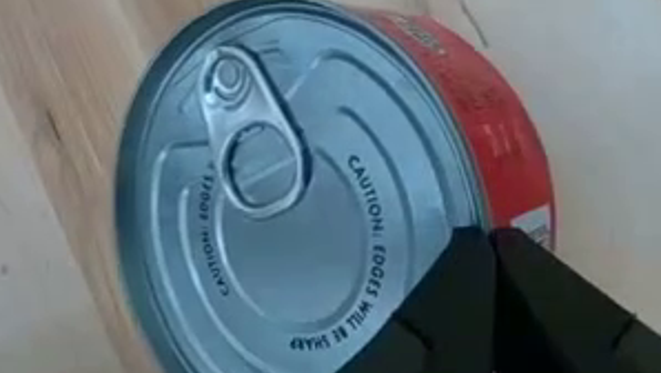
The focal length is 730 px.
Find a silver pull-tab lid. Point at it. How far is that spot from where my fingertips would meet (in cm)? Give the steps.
Where the fingertips would meet: pixel (494, 258), depth ≈ 10.9 cm
Silver pull-tab lid: pixel (256, 140), depth ≈ 13.2 cm
Ahead = object depth - fingertip depth = 13.2 - 10.9 = 2.3 cm
Right of the fingertips ≈ -4.1 cm
Down from the fingertips ≈ -1.8 cm
Straight-line distance = √(ahead² + right² + down²) = √(2.3² + (-4.1)² + (-1.8)²) = 5.0 cm
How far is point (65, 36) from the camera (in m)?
0.21
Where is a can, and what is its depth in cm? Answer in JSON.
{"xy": [329, 140], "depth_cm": 12.6}
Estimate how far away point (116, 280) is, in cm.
20.2
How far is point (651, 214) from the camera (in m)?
0.18
